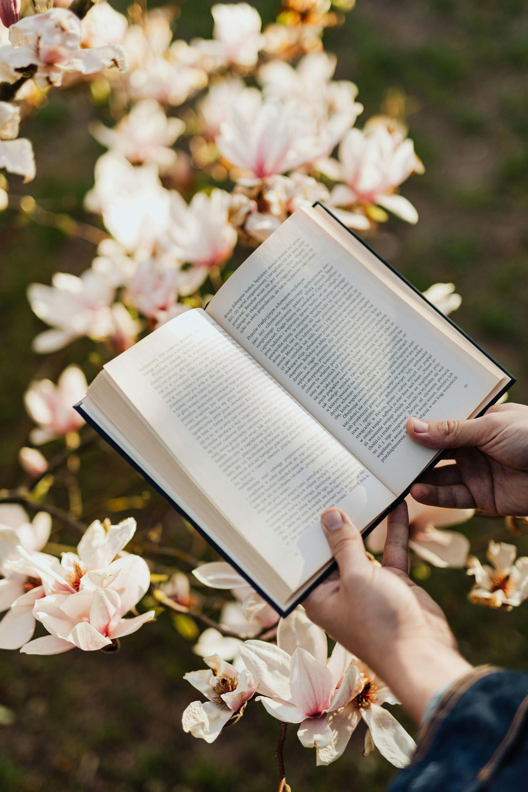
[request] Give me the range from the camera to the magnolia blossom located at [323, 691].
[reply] About 46.5 centimetres
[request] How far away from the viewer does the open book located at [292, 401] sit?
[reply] About 54.4 centimetres
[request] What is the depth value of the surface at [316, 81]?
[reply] About 73.9 centimetres
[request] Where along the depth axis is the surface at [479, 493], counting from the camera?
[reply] About 57.4 centimetres
